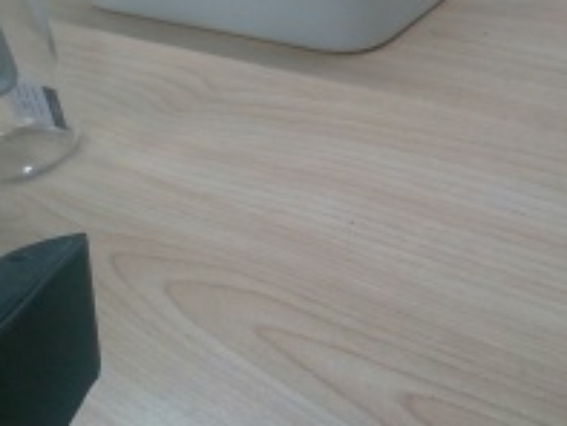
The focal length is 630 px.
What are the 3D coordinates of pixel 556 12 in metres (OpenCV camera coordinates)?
(0.156, -0.114, 0.350)

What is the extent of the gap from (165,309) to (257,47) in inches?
7.89

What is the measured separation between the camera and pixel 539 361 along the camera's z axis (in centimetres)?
16.8

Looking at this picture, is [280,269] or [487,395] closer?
[487,395]

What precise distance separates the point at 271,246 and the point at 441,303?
0.063 meters

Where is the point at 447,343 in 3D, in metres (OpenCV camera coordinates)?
(0.047, 0.038, 0.177)

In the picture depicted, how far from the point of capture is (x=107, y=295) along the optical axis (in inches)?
8.34

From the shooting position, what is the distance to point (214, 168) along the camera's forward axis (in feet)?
0.869

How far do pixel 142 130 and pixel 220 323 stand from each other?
135 millimetres

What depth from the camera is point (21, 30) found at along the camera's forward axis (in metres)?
0.250

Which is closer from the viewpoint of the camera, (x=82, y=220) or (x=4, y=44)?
(x=4, y=44)

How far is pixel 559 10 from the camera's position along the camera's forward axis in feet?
1.156

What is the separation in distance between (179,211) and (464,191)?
0.356 feet

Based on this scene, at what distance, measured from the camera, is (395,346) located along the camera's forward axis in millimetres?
179

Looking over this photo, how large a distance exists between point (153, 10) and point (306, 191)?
222mm

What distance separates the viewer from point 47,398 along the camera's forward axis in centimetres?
8.1

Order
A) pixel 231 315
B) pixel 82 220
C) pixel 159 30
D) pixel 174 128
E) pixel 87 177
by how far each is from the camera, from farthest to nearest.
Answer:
pixel 159 30 → pixel 174 128 → pixel 87 177 → pixel 82 220 → pixel 231 315

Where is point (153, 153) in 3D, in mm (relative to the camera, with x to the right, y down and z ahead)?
(-57, -26, 281)

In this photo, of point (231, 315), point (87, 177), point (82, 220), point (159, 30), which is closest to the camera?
point (231, 315)

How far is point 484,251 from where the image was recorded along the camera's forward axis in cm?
20.5

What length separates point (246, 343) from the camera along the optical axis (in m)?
0.187

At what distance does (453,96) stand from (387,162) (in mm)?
61

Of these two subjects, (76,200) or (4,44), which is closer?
(4,44)
